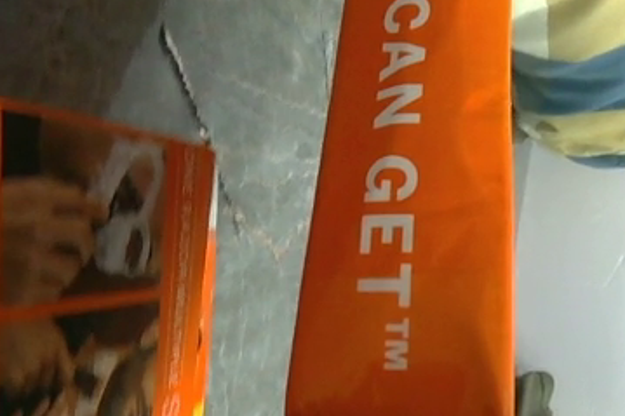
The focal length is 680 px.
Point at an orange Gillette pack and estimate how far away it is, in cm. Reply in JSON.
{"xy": [399, 404], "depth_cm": 6.9}
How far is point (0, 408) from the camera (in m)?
0.105
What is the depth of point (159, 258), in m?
0.138
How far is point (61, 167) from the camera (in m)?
0.110
